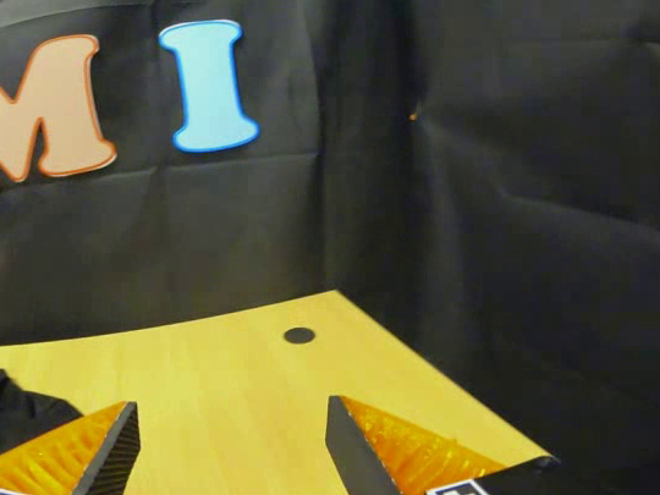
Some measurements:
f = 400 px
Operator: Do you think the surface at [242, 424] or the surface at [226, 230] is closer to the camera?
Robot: The surface at [242, 424]
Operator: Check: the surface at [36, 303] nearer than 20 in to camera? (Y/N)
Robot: N
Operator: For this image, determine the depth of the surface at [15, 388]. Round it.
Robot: About 18 in
